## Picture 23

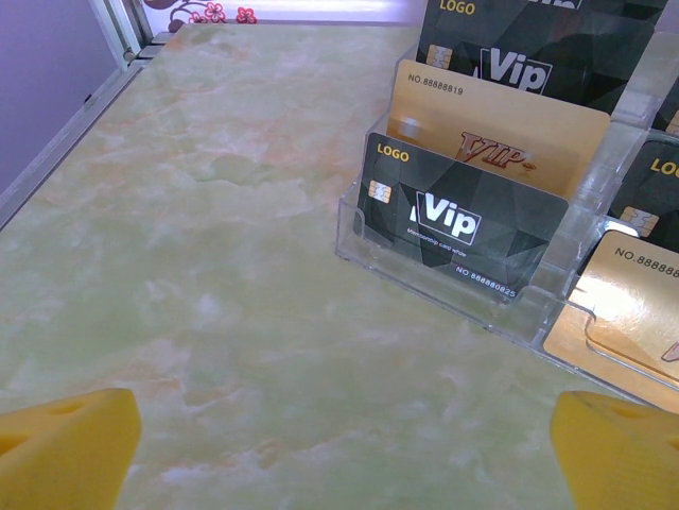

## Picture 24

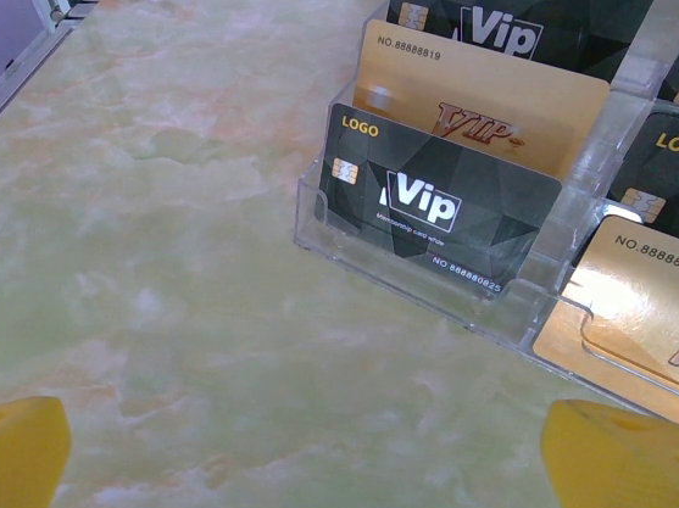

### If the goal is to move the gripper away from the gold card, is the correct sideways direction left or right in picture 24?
left

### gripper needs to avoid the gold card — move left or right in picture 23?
left

